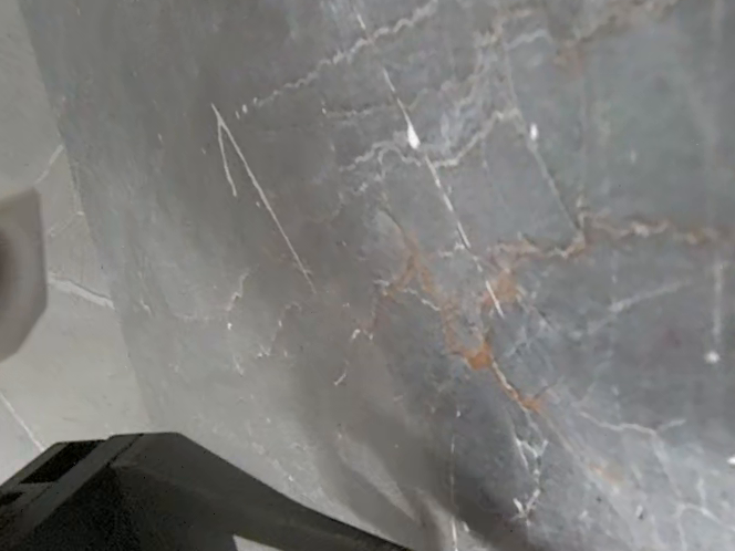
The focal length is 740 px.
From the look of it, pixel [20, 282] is 16.4 cm from the camera.
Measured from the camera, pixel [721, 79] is 8.0 cm away.
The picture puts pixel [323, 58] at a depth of 17.3 cm.
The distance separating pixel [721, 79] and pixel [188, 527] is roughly 16.2 cm.
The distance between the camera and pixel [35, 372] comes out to 65.2 cm.
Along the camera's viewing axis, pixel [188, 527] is 19.5 cm out.
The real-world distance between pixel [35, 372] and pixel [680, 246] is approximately 63.4 cm.
